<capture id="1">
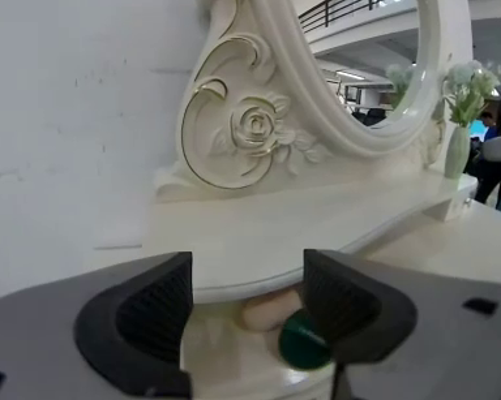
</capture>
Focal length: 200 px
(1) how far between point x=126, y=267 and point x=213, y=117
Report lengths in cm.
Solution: 17.2
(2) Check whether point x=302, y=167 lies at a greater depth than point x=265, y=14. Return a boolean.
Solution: True
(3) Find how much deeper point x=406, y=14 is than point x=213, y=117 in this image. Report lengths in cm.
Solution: 140.5
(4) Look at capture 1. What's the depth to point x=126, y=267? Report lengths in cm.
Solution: 7.3
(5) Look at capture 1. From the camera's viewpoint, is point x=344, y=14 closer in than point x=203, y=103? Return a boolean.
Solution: False
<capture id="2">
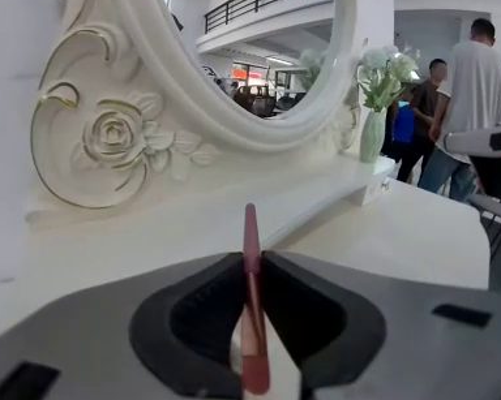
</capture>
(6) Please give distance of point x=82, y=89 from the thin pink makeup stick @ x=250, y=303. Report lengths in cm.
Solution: 22.0
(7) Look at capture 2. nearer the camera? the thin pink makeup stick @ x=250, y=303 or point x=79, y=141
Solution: thin pink makeup stick @ x=250, y=303
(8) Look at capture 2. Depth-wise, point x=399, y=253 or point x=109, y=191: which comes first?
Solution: point x=109, y=191
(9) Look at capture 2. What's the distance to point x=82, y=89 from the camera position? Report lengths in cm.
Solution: 12.8
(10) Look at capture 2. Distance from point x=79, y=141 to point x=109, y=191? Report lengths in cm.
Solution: 6.3
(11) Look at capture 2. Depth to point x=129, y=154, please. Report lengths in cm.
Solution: 17.2
